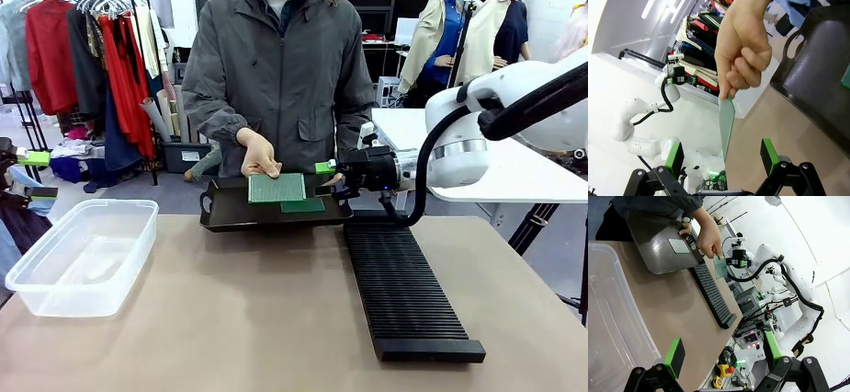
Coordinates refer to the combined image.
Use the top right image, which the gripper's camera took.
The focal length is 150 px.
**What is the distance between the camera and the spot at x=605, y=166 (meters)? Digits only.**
2.03

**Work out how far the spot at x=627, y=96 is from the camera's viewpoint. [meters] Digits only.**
1.74

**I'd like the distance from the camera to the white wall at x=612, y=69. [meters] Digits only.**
1.56

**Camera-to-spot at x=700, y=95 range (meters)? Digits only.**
2.11

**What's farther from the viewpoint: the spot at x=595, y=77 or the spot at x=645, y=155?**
spot at x=595, y=77

